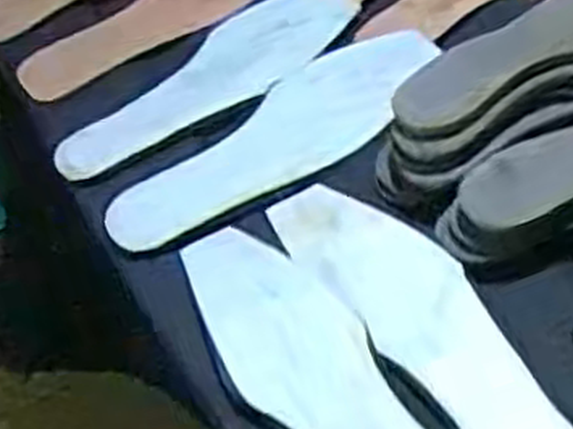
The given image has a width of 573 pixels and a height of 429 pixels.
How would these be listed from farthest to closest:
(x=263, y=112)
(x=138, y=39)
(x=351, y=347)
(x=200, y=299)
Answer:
1. (x=138, y=39)
2. (x=263, y=112)
3. (x=200, y=299)
4. (x=351, y=347)

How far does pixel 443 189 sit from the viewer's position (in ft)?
1.90

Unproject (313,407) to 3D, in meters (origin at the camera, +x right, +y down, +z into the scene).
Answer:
(0.016, 0.111, 0.530)

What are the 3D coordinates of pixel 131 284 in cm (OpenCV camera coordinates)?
(-10.4, 4.7, 62.5)

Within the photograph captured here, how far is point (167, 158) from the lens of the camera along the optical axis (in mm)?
676

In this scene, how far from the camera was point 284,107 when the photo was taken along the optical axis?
2.278 feet

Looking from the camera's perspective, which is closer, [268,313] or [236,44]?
[268,313]

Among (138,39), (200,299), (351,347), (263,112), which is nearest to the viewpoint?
(351,347)

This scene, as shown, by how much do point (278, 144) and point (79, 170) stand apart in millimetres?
152

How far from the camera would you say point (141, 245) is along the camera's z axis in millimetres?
632

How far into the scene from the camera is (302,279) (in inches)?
22.77

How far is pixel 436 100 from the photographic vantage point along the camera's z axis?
0.59 meters

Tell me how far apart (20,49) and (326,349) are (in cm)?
43.8

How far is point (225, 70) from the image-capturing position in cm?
73.5

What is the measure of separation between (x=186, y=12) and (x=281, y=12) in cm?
8.0

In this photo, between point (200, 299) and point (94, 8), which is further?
point (94, 8)

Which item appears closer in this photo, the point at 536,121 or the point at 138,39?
the point at 536,121

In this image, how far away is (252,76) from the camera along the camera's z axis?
720 mm

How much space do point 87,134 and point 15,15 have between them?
0.18m

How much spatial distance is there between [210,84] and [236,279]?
0.649 ft

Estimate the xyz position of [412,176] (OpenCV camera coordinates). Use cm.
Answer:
(8.0, -2.4, 58.5)

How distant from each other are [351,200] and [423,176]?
66 millimetres

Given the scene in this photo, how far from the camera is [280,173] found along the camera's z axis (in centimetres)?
65.7
